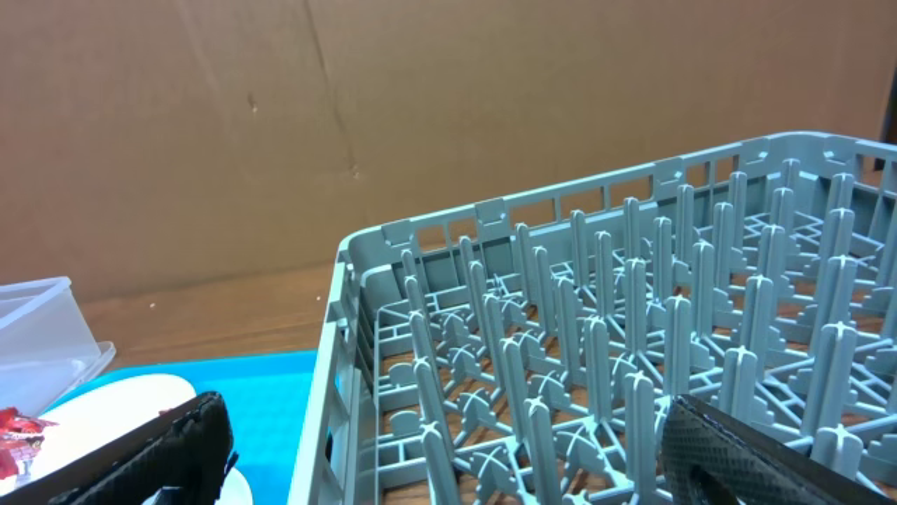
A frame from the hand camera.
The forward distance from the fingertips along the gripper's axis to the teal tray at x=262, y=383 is 0.26m.
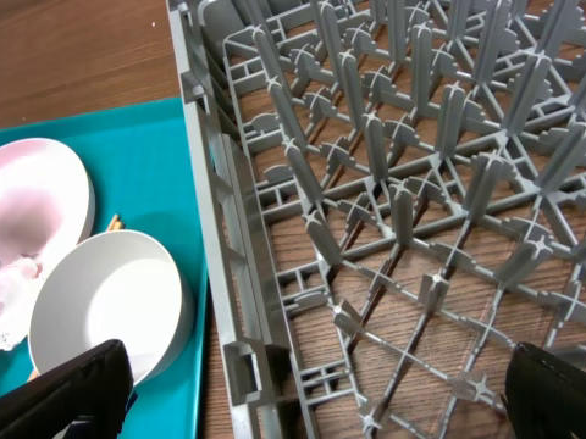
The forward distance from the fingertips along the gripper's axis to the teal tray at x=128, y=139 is 0.32m.
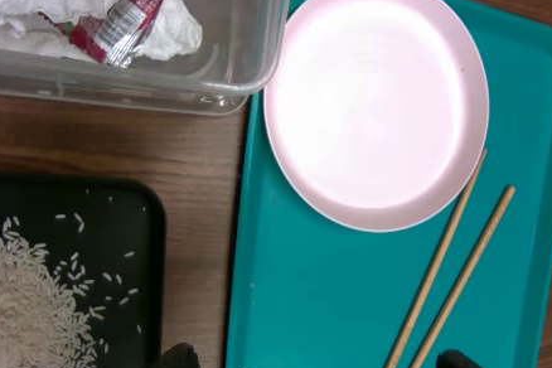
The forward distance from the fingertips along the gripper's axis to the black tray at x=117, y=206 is 0.18m.
